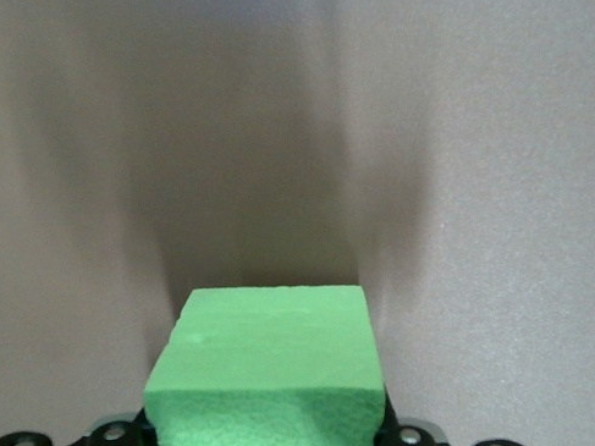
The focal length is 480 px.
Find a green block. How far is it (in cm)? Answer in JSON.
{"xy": [265, 398], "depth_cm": 11.4}
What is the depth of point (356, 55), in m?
0.15
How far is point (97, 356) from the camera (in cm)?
19.7
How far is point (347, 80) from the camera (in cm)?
15.0
